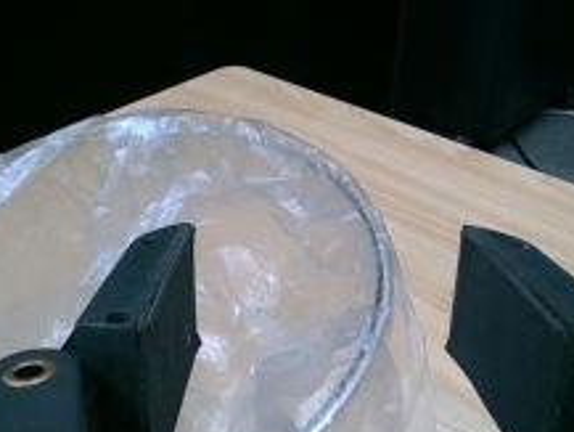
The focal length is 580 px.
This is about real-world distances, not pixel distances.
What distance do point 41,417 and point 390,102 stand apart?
1557 millimetres

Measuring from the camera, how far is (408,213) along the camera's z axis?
439 millimetres

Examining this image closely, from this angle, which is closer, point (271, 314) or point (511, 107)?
point (271, 314)

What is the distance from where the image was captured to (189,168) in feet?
0.717

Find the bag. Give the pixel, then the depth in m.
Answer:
(46, 271), 0.218 m

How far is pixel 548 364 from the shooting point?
0.069 metres

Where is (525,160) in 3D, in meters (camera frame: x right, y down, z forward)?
(0.690, -0.161, 1.681)

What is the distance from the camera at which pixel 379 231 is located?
0.165m

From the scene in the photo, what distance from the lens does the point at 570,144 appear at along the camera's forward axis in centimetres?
173.6

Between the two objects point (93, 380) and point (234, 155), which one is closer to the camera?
point (93, 380)

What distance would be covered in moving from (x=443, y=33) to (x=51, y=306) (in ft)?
4.571

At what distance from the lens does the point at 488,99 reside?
151.8 cm

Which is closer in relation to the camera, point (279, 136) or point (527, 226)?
point (279, 136)

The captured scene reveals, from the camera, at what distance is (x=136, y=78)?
117.7 centimetres

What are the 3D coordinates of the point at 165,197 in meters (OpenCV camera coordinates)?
(-0.047, -0.007, 0.220)

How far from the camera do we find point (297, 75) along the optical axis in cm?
153.2

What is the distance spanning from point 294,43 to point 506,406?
57.73 inches

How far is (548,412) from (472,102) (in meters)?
1.568
